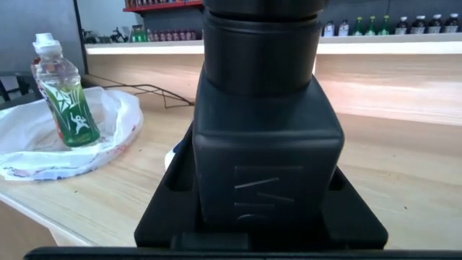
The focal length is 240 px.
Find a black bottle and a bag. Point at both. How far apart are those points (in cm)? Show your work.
Black bottle: pixel (268, 133), depth ≈ 5.6 cm
Bag: pixel (37, 158), depth ≈ 42.4 cm
Gap across the image ≈ 36.2 cm
Depth gap = 42.4 − 5.6 = 36.8 cm
Total distance = √(gap across the image² + depth gap²) = √(36.2² + 36.8²) = 51.6 cm
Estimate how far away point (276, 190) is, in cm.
6.4
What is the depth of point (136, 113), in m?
0.533
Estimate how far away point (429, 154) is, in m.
0.406
